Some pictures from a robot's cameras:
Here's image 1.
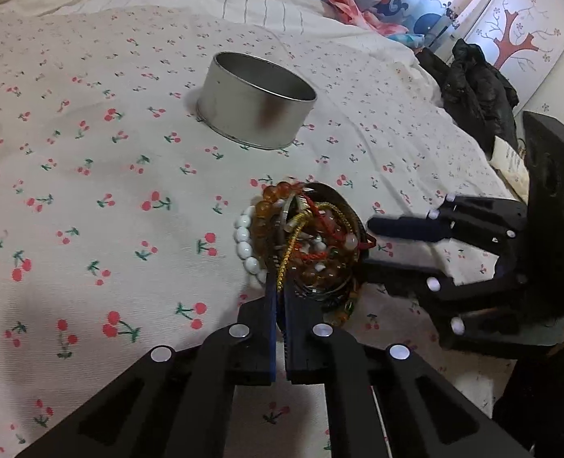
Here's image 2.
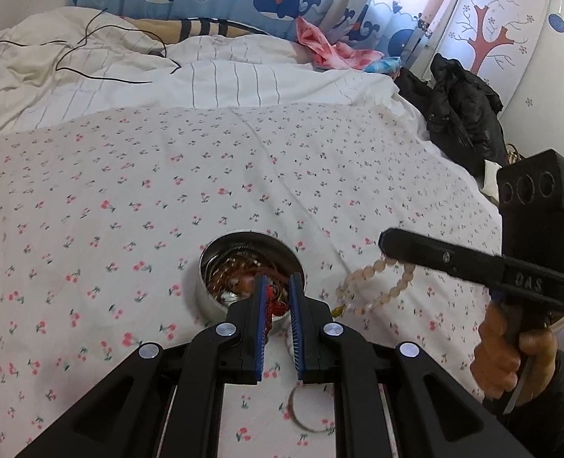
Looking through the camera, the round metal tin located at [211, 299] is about 0.186 m away.
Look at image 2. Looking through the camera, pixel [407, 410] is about 0.048 m away.
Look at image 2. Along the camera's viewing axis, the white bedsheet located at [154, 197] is 0.283 m out.
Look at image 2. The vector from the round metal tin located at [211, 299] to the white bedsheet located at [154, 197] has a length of 0.170 m.
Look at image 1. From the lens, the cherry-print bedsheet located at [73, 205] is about 0.109 m away.
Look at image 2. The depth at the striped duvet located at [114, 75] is 0.416 m.
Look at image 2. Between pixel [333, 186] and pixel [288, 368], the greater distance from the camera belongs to pixel [333, 186].
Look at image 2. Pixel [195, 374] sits 0.059 m from the camera.
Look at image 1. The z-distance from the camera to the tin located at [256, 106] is 0.165 m.
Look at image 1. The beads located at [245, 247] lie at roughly 0.145 m from the camera.
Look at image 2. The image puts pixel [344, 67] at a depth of 0.782 m.
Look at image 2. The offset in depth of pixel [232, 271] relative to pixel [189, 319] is 0.032 m.
